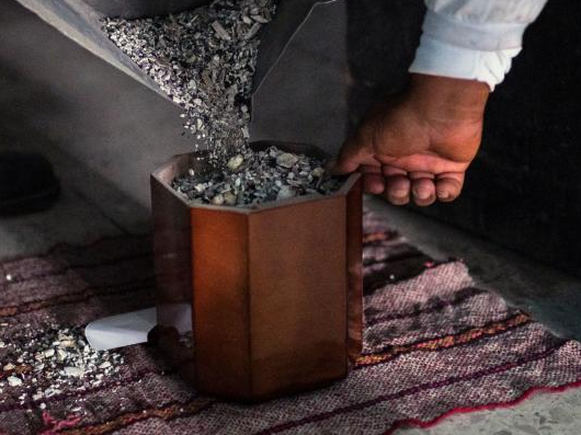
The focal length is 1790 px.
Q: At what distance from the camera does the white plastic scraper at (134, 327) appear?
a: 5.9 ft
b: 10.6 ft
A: a: 5.9 ft
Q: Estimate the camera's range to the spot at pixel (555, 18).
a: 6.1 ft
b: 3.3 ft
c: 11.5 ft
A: a: 6.1 ft
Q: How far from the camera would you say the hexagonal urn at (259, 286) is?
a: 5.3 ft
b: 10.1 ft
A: a: 5.3 ft
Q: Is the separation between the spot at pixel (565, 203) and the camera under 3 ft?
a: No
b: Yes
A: a: No
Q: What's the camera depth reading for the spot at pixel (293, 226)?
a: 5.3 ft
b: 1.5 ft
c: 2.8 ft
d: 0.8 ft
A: a: 5.3 ft
